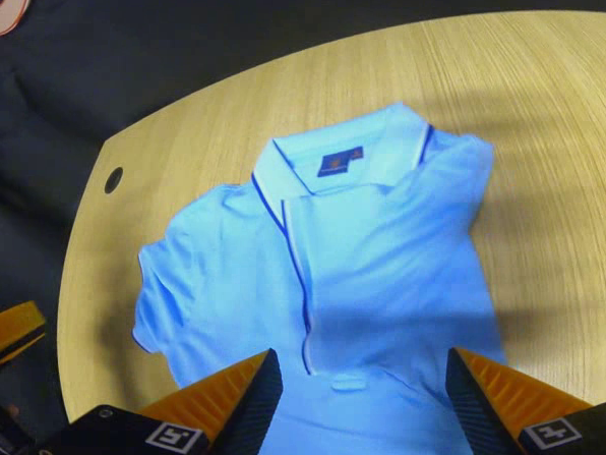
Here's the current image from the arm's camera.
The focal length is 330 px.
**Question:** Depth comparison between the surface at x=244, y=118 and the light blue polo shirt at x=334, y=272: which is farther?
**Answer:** surface at x=244, y=118

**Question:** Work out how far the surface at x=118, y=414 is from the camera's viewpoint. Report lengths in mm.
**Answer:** 75

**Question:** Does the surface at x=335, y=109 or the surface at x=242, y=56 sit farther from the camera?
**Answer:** surface at x=242, y=56

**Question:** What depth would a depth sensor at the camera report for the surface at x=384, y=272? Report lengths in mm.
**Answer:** 212

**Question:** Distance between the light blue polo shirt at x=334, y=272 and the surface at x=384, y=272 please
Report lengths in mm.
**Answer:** 38

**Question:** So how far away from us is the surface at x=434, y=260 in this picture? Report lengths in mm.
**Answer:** 199

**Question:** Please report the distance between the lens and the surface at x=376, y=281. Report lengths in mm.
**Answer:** 213

